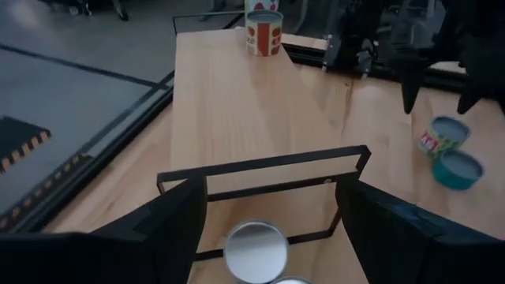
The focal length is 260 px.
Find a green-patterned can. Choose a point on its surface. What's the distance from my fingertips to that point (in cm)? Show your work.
Where the fingertips would meet: at (277, 189), depth ~ 11.0 cm
Green-patterned can: at (446, 135), depth ~ 45.0 cm
Forward = object depth - fingertip depth = 45.0 - 11.0 = 34.0 cm
Right of the fingertips ~ 33.2 cm
Down from the fingertips ~ -3.6 cm
Distance = sqrt(forward**2 + right**2 + down**2) = sqrt(34.0**2 + 33.2**2 + (-3.6)**2) = 47.7 cm
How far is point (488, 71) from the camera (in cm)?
27.1
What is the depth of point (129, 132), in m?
0.51
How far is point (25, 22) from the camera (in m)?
3.14
